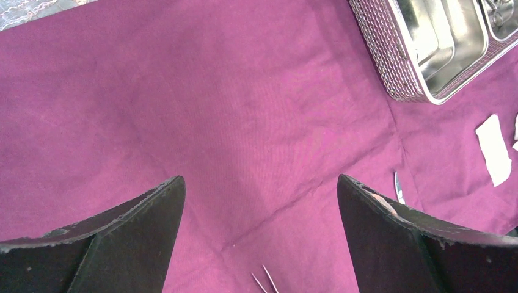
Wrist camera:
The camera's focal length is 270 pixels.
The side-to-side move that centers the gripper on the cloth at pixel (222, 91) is 4.5 cm to the left.
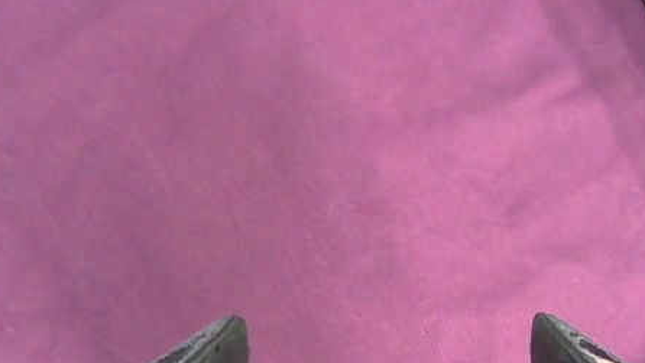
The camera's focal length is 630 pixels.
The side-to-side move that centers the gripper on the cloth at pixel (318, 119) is 3.1 cm to the left.
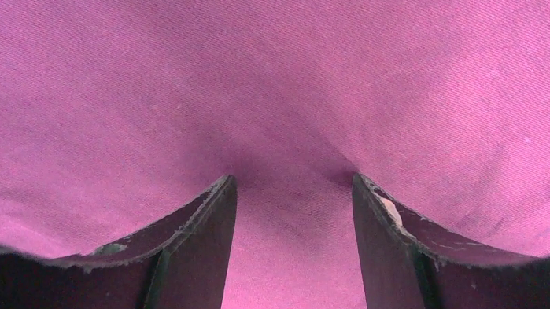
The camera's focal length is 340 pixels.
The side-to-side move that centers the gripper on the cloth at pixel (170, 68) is 4.7 cm to the left.
